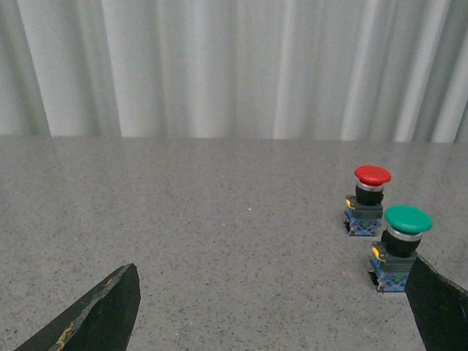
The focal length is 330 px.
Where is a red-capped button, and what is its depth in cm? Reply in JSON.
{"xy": [374, 176], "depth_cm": 34.7}
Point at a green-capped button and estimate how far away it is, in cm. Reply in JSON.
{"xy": [405, 218], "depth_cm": 27.3}
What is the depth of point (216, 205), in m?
0.436
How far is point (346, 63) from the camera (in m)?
0.620
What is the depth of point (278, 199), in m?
0.451
